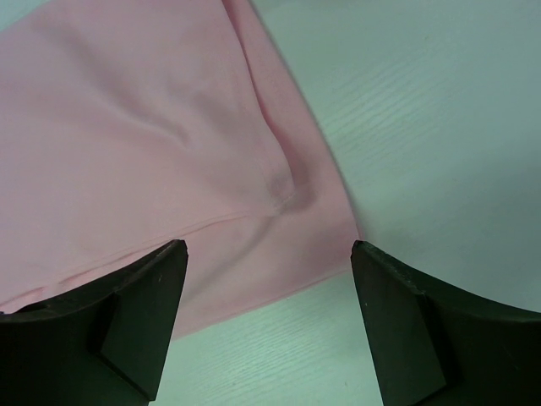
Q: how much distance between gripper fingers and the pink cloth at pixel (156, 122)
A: 13.0 centimetres
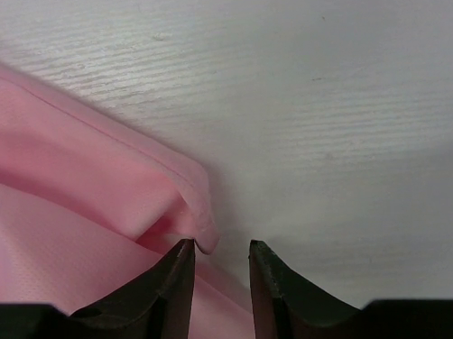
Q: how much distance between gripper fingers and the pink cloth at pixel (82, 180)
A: 6.6 centimetres
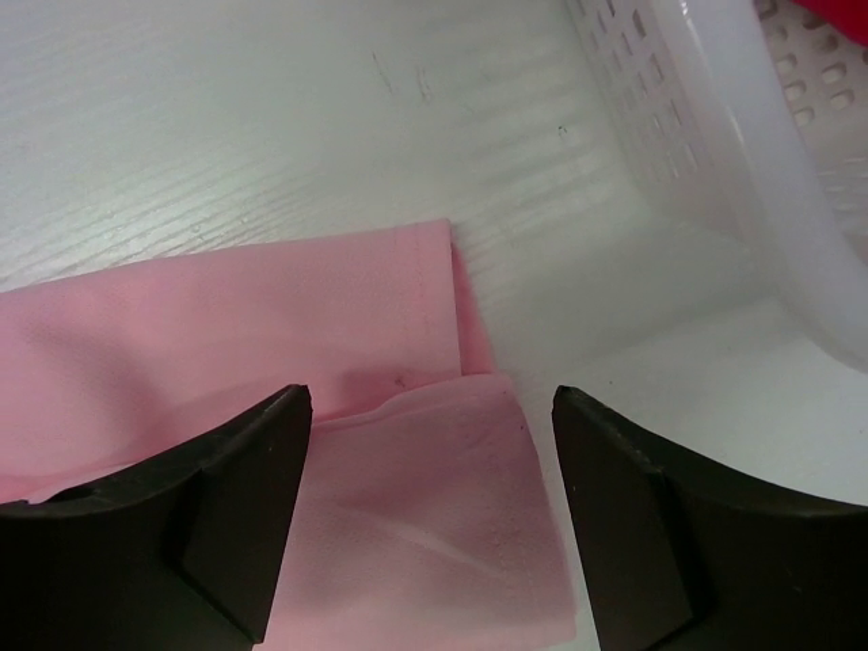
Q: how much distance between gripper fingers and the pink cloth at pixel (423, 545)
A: 5.5 centimetres
